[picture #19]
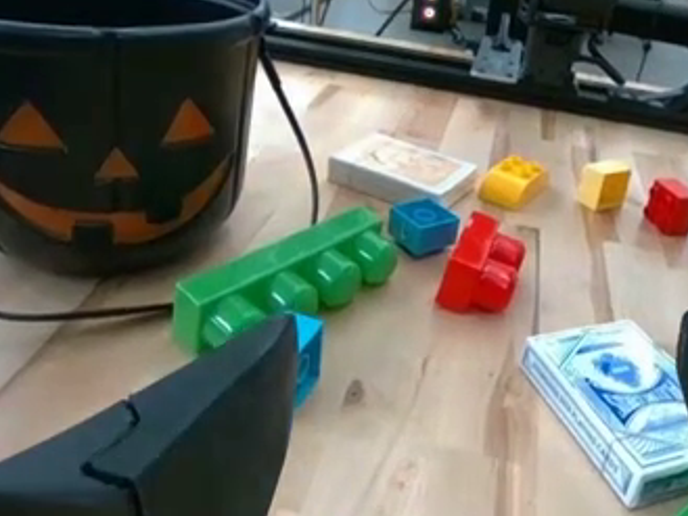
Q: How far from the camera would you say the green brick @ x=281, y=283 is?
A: It's roughly 34.1 centimeters from the lens.
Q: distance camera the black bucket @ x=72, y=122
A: Roughly 32.6 centimeters.
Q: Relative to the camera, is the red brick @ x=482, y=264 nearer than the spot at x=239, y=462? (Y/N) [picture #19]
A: N
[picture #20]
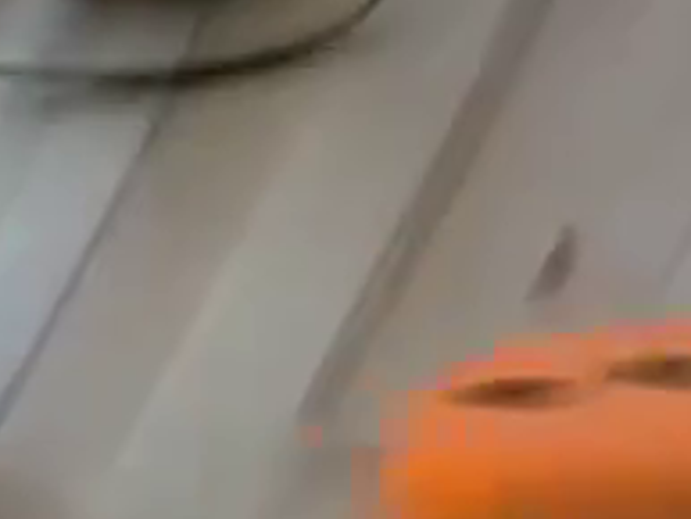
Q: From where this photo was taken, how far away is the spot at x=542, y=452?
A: Depth: 20.5 centimeters.
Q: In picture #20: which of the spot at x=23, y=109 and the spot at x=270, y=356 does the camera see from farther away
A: the spot at x=23, y=109
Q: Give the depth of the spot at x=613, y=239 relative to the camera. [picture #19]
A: Close to 46.2 centimeters.
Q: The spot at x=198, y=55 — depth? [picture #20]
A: It's roughly 40.8 centimeters from the lens.
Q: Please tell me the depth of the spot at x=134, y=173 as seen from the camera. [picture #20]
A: Around 39.1 centimeters.
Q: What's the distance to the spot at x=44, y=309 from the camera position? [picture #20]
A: It's about 37.3 centimeters away.
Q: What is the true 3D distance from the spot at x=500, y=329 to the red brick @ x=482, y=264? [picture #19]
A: Around 3.7 centimeters, point to point.
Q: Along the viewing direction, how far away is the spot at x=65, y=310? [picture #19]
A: Maybe 36.2 centimeters.
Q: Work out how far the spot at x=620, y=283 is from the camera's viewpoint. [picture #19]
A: It's 41.3 centimeters away.
